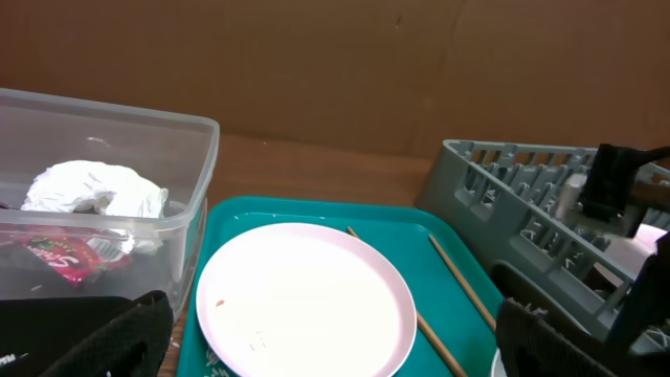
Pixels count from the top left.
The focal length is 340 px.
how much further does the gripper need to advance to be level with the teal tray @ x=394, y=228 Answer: 303 mm
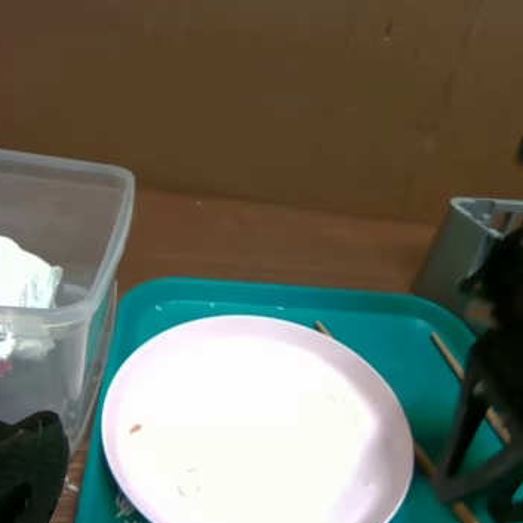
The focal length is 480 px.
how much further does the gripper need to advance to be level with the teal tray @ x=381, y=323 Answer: 303 mm
